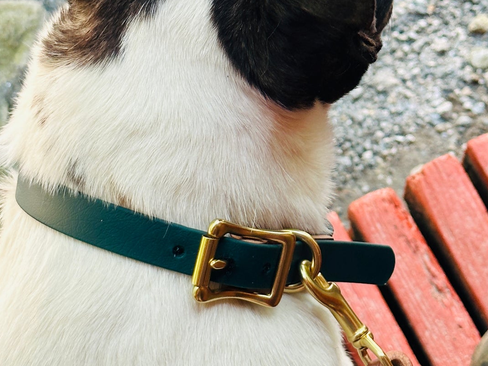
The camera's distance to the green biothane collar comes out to 473 millimetres.
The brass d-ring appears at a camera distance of 502 millimetres.
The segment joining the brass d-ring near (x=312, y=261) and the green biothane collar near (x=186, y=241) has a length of 63 millimetres.
